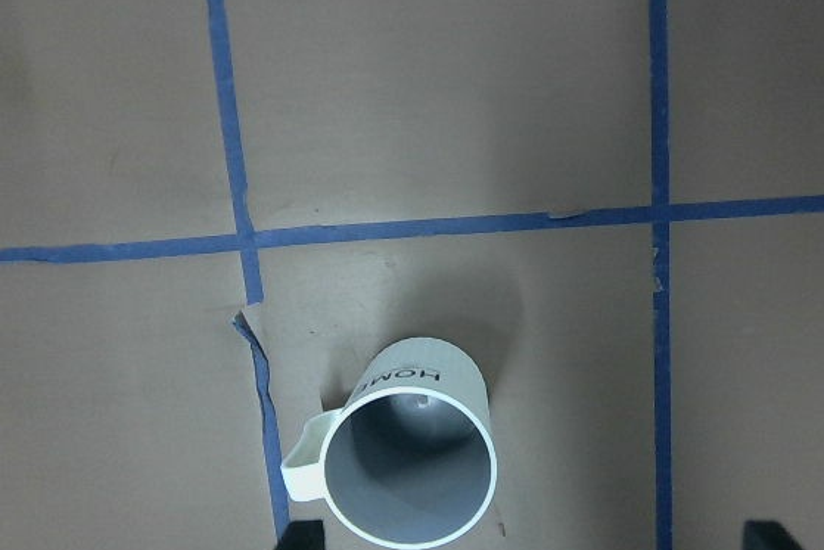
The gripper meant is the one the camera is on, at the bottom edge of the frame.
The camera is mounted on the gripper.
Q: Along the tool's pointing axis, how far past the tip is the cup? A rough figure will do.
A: 9 inches
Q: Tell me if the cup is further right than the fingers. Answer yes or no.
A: No
